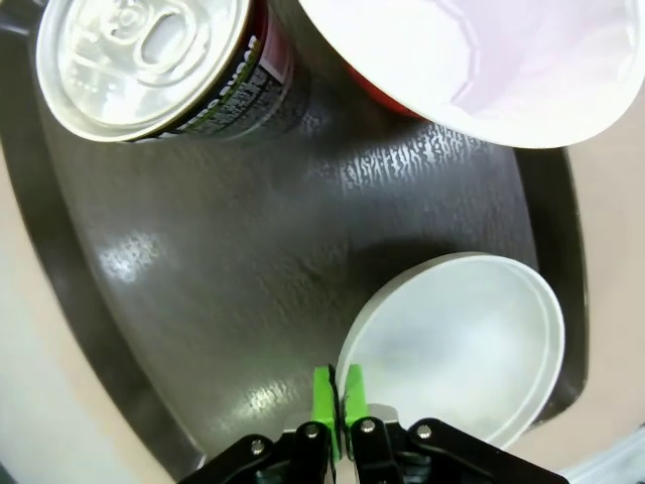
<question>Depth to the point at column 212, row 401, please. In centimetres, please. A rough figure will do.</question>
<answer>About 21 centimetres.</answer>
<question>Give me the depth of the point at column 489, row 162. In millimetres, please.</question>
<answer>About 162 millimetres.</answer>
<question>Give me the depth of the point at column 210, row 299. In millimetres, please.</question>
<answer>About 183 millimetres.</answer>
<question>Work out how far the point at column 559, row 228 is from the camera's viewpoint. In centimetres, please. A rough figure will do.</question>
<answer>About 17 centimetres.</answer>
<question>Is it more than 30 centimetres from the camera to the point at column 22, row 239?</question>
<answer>No.</answer>
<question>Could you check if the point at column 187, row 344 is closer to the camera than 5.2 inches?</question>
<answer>No.</answer>
